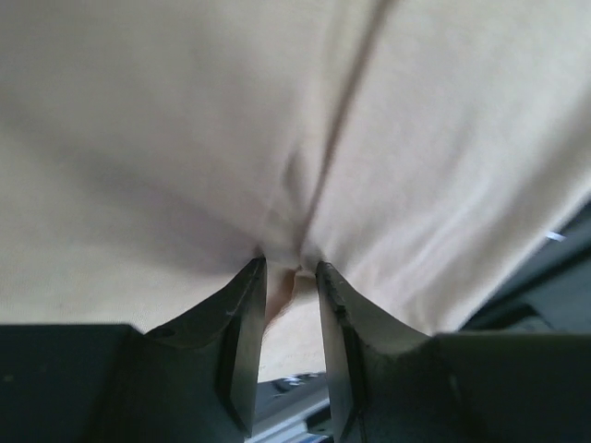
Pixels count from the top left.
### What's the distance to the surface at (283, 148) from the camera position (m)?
0.121 m

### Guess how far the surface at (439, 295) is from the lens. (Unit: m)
0.196 m

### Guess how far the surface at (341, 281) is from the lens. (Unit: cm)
11.9 cm

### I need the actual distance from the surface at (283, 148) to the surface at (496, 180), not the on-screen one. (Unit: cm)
9.5 cm

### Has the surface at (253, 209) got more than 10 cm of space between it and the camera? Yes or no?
yes

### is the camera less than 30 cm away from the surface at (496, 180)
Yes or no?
yes

